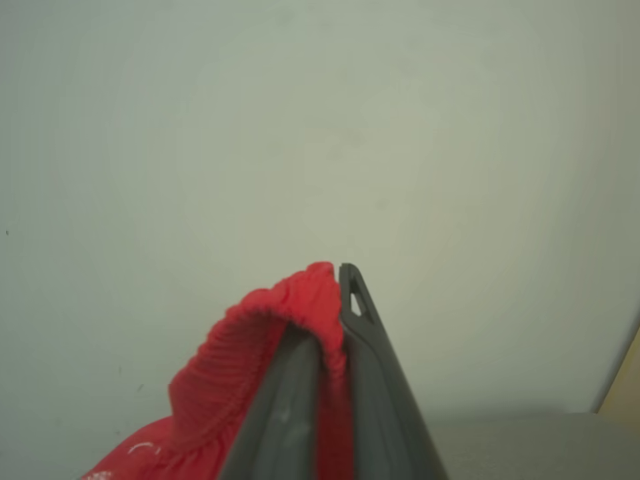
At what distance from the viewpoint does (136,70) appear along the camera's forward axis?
1.219 feet

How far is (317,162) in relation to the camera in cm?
40.8

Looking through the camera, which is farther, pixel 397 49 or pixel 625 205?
pixel 625 205

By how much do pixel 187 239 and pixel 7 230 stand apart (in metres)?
0.21

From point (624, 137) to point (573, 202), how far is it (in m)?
0.11

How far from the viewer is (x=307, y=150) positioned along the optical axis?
1.322ft

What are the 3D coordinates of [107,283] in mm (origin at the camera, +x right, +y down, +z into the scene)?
(-267, 54, 425)

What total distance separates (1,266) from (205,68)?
1.131 ft

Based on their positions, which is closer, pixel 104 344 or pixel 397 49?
pixel 397 49

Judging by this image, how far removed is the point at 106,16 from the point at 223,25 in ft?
0.39

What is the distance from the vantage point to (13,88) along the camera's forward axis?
0.37 meters

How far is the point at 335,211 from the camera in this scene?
0.42m

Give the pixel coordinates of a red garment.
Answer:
(241, 373)

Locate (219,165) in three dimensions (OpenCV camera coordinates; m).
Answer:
(-0.116, -0.088, 0.402)

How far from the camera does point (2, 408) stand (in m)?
0.46

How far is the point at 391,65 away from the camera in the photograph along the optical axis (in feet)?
1.26

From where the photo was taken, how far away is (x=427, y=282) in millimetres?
470
